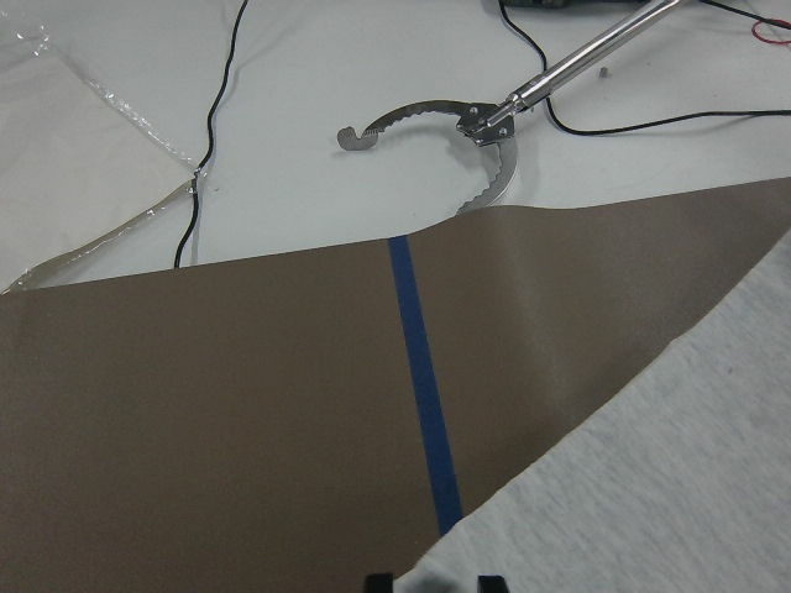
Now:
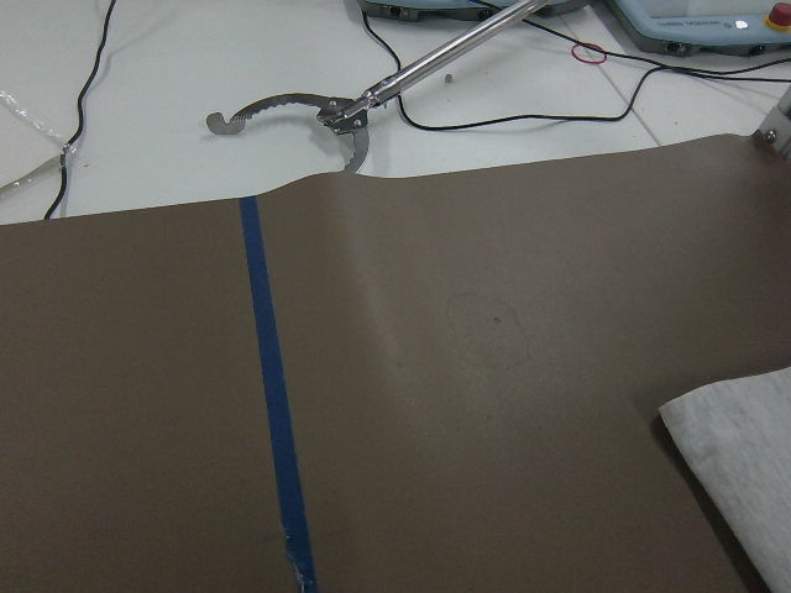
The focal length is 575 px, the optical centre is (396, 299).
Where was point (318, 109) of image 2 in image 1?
[457, 117]
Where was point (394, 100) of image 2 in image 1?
[542, 102]
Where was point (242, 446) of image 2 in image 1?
[411, 566]
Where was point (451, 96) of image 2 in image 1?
[608, 94]
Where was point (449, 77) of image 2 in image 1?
[604, 70]
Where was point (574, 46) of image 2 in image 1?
[755, 24]
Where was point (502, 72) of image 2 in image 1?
[668, 61]
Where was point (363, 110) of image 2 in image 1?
[509, 116]
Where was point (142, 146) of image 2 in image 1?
[272, 166]
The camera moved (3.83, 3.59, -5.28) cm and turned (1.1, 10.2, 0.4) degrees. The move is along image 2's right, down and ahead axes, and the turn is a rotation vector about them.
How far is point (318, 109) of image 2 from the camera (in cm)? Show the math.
Match in image 1: (457, 117)
Lens distortion: small
With the camera's turn undone = (457, 117) rotated by (-1.1, -10.2, -0.4) degrees = (353, 130)
Shift in x = 353 - 318 = 35 px
Pixels from centre = 353 - 396 = -43 px
Depth = (focal length * move right - pixels from centre * move ahead) / shift = (575 * 3.83 - (-43) * (-5.28)) / 35 = (2202.25 - 227.04) / 35 = 1975.21 / 35 = 56.4 cm
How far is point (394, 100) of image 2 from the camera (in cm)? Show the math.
Match in image 1: (542, 102)
Lens distortion: small
With the camera's turn undone = (542, 102) rotated by (-1.1, -10.2, -0.4) degrees = (435, 119)
Shift in x = 435 - 394 = 41 px
Pixels from centre = 435 - 396 = 39 px
Depth = (focal length * move right - pixels from centre * move ahead) / shift = (575 * 3.83 - 39 * (-5.28)) / 41 = (2202.25 - (-205.92)) / 41 = 2408.17 / 41 = 58.7 cm
